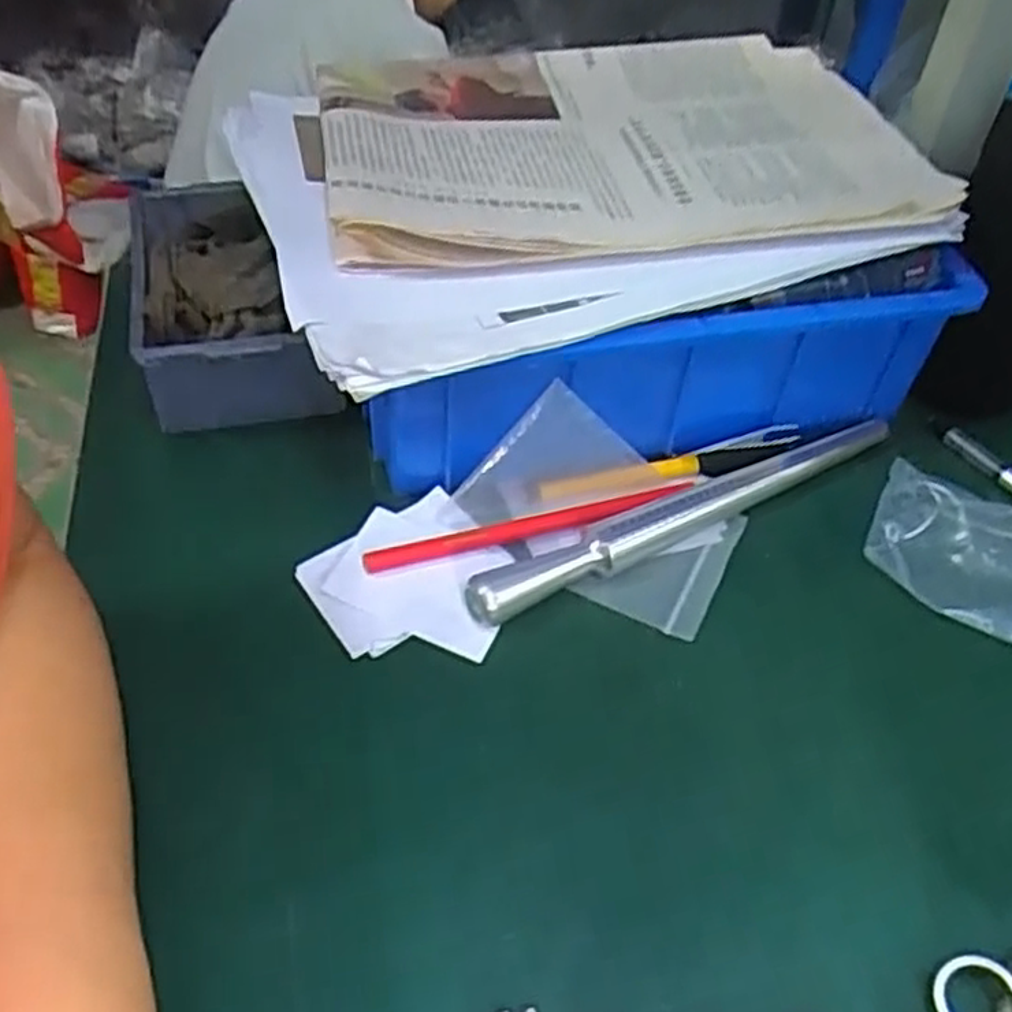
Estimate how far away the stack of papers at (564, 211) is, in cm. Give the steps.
Edges: (282, 301), (906, 136)
Real size ≈ 32.4 cm
Size in the image = sqrt((906 - 282)^2 + (301 - 136)^2) = 645 px
Focal length ≈ 920 px
Depth = focal length * real size / size in the image = 920 * 32.4 / 645 = 46.2 cm
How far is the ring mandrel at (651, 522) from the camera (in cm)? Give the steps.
Edges: (469, 609), (887, 433)
Real size ≈ 20.6 cm
Size in the image = sqrt((887 - 469)^2 + (609 - 433)^2) = 454 px
Depth = focal length * real size / size in the image = 920 * 20.6 / 454 = 41.7 cm
